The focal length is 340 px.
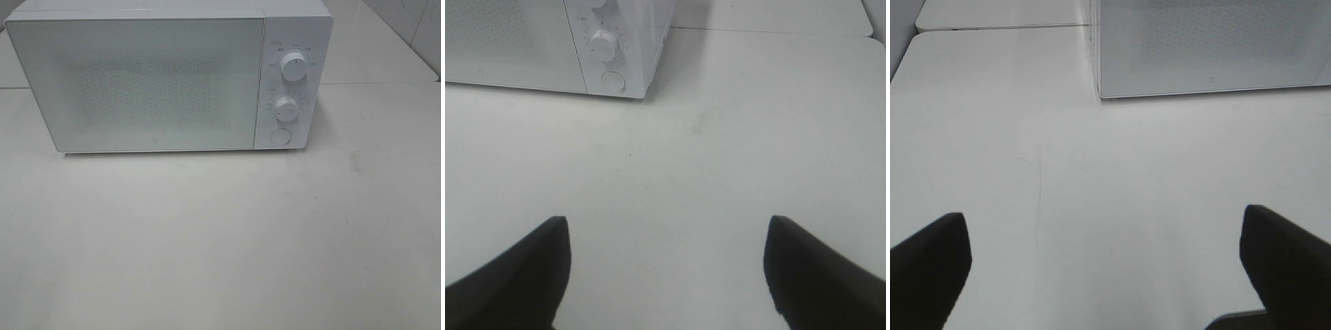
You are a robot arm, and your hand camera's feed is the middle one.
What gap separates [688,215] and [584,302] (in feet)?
0.479

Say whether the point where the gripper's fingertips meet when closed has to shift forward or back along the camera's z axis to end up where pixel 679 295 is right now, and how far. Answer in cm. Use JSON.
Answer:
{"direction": "forward", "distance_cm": 22.8}

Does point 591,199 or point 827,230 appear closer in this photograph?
point 827,230

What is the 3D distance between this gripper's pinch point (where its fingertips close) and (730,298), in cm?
26.0

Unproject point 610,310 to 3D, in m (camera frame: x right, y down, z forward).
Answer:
(-0.055, 0.157, 0.342)

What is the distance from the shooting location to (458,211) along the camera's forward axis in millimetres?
426

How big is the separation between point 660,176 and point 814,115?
254mm

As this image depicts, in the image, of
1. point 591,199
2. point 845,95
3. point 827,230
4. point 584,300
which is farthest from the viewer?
point 845,95

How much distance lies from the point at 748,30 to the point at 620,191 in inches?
17.58

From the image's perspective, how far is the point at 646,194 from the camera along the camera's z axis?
432mm

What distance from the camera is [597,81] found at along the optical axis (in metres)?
0.523

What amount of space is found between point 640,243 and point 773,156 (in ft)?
0.699

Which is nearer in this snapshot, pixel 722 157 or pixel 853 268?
pixel 853 268

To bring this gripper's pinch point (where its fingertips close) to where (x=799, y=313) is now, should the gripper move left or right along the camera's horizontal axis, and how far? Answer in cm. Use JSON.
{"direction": "right", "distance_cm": 3.7}

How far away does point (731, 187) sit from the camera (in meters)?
0.434

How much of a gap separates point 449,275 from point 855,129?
21.34 inches

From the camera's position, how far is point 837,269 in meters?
0.086

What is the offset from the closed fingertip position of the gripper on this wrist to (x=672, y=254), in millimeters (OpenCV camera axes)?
(7, 82, 257)

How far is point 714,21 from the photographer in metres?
0.716

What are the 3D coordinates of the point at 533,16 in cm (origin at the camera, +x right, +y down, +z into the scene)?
(-17.5, -18.0, 46.0)

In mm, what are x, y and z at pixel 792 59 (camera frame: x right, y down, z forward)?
(226, -165, 616)

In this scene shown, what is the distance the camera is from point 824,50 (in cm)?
63.1

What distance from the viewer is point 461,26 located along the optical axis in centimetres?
49.1

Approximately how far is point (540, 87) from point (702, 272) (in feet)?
1.258

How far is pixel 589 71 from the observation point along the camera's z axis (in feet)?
1.676

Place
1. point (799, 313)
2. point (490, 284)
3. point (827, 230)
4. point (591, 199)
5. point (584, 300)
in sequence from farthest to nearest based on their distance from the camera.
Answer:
point (591, 199) > point (827, 230) > point (584, 300) > point (799, 313) > point (490, 284)
